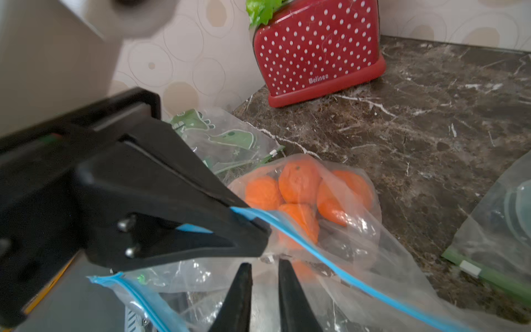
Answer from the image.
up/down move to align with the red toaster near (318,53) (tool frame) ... 4.3 inches up
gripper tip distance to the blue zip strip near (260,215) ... 1.1 inches
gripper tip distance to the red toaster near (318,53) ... 16.0 inches
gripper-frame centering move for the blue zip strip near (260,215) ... 0.1 inches to the left / 1.0 inches up
